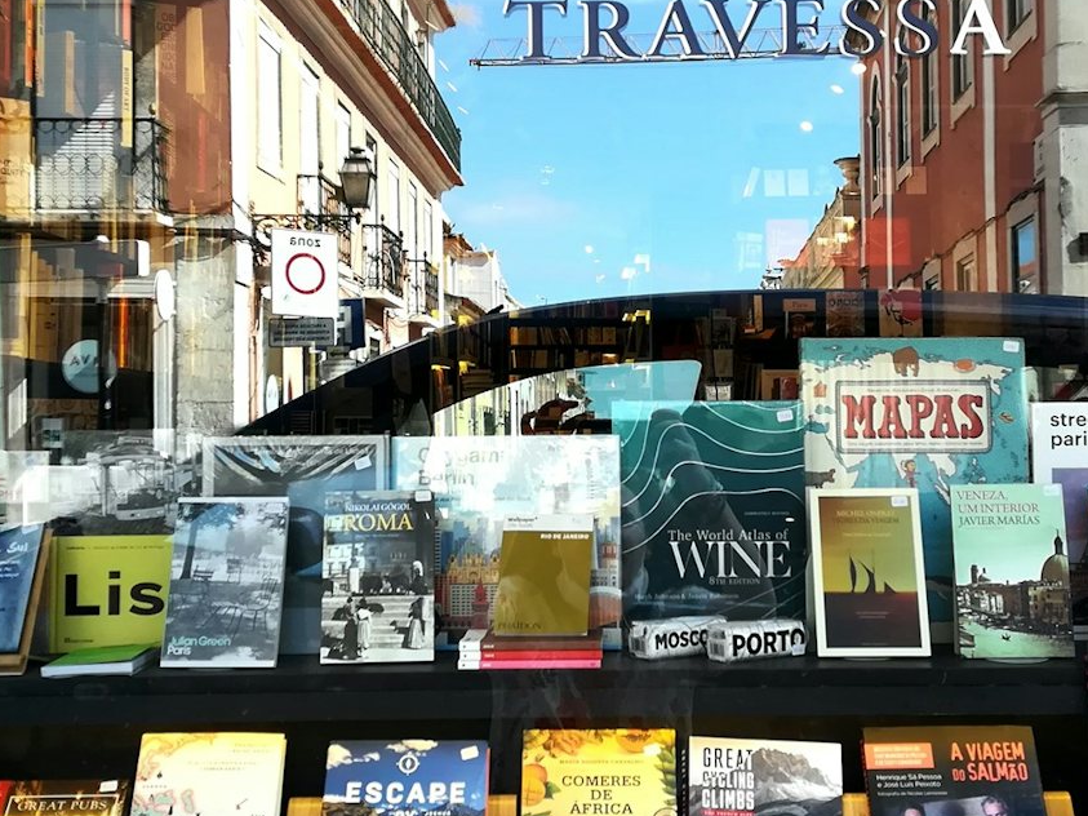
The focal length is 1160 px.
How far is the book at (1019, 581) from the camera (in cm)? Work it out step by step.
Edge pixels: (1010, 483), (1018, 659)
Actual span ≈ 29.9 cm
Span in pixels = √((1018 - 1010)² + (659 - 483)²) = 176 px
Depth = focal length × actual span / span in pixels = 1160 × 29.9 / 176 = 197.1 cm
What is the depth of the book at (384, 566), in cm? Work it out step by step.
Edge pixels: (378, 491), (377, 663)
Actual span ≈ 29.6 cm
Span in pixels = √((378 - 377)² + (663 - 491)²) = 172 px
Depth = focal length × actual span / span in pixels = 1160 × 29.6 / 172 = 199.6 cm
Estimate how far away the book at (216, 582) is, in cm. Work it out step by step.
Edge pixels: (231, 496), (218, 668)
Actual span ≈ 29.8 cm
Span in pixels = √((231 - 218)² + (668 - 496)²) = 172 px
Depth = focal length × actual span / span in pixels = 1160 × 29.8 / 172 = 201.0 cm
